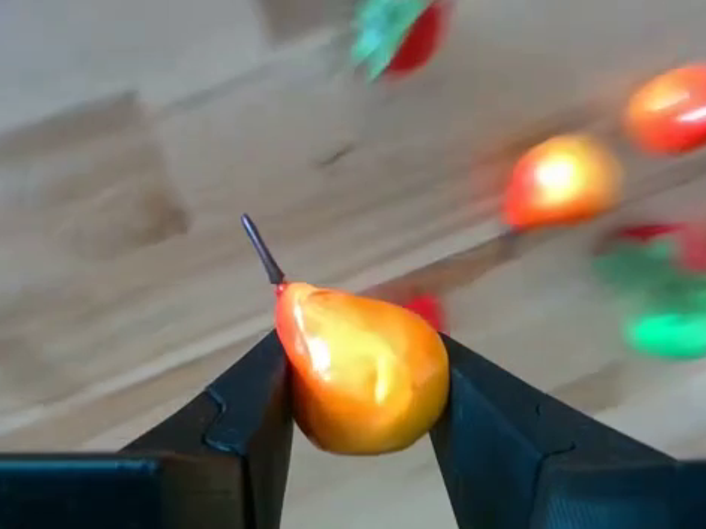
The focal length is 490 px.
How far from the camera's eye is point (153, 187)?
0.137 metres

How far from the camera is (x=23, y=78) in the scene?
0.115 metres

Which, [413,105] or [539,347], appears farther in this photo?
[539,347]

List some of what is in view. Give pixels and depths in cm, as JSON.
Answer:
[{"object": "orange-yellow toy pear", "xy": [359, 368], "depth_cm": 7.9}]

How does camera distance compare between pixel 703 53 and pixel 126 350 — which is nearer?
pixel 126 350

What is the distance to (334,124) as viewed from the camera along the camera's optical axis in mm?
150

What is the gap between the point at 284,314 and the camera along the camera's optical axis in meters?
0.086

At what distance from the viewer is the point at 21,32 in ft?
0.365

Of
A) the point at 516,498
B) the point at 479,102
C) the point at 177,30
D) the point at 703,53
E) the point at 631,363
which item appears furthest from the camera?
the point at 631,363

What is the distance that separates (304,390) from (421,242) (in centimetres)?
10.7

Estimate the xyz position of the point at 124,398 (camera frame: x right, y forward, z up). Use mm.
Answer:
(-78, 158, -46)

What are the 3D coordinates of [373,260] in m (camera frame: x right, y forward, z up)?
(0.007, 0.174, 0.001)

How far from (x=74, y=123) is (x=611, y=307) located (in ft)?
0.751

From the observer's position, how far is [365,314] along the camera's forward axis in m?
0.083

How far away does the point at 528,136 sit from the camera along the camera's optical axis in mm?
179

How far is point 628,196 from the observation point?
0.209 metres

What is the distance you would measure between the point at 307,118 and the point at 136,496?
0.128 metres

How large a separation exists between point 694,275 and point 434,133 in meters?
0.123
